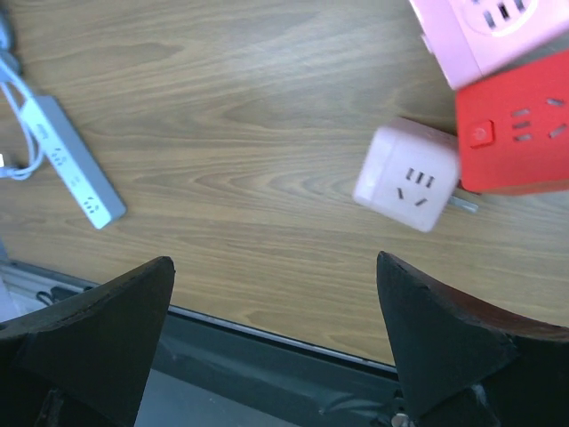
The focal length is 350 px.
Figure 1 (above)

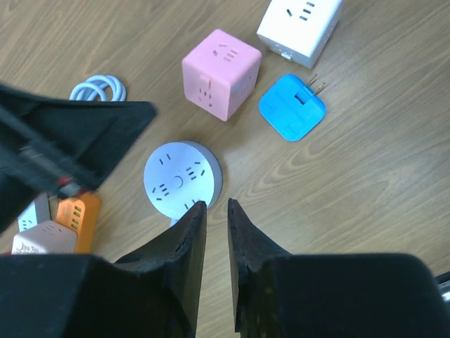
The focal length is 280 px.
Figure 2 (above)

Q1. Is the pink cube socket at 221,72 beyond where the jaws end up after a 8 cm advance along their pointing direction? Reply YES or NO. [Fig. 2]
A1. YES

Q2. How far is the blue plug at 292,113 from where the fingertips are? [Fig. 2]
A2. 19.7 cm

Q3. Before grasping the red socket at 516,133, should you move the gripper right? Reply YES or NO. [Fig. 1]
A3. YES

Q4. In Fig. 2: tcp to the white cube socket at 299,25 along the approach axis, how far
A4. 18.5 cm

